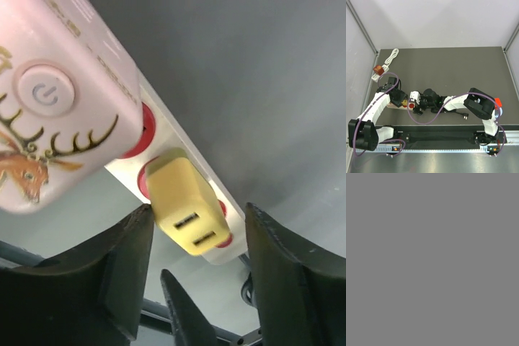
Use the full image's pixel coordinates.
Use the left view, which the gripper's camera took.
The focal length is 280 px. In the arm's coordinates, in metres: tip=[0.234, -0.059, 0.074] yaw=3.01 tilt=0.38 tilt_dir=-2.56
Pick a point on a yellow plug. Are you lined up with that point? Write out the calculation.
Yellow plug: at (182, 205)
Going straight down, the gripper lands at: (198, 209)
Gap right in the image: about -0.011 m
Gap up in the image: about 0.015 m
Image right, in the arm's axes = (cos(yaw), sin(yaw)) = (cos(3.01), sin(3.01)) = (-0.991, 0.131)
Image up, in the arm's axes = (-sin(yaw), cos(yaw)) = (-0.131, -0.991)
Move = gap right * image right + gap up * image up = -0.011 * (-0.991, 0.131) + 0.015 * (-0.131, -0.991) = (0.009, -0.016) m
Target = tip + move = (0.234, -0.059) + (0.009, -0.016) = (0.243, -0.075) m
Length of the move = sqrt(0.009^2 + (-0.016)^2) = 0.018 m
Lined up (within 0.02 m)? 0.018 < 0.02, so yes
